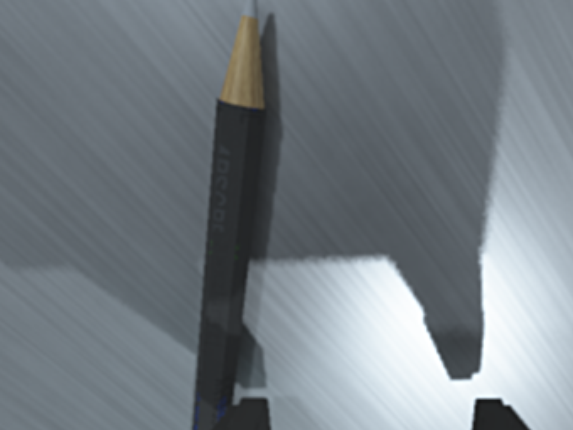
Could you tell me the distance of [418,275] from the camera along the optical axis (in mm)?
92

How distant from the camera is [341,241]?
93mm

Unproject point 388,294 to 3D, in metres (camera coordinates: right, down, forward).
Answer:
(0.024, 0.018, 0.095)

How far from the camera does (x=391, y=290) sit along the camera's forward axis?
94 millimetres

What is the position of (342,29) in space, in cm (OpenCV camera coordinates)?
(1.1, -3.4, 8.2)

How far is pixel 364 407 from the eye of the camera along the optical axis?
0.104m

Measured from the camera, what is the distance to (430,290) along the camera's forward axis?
9.3 centimetres

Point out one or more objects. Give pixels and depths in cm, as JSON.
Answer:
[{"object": "pencil", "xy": [230, 223], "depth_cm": 8.7}]

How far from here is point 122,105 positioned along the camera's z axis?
93 mm

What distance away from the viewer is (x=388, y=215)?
9.0cm

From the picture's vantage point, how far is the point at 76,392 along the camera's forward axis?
4.53 inches
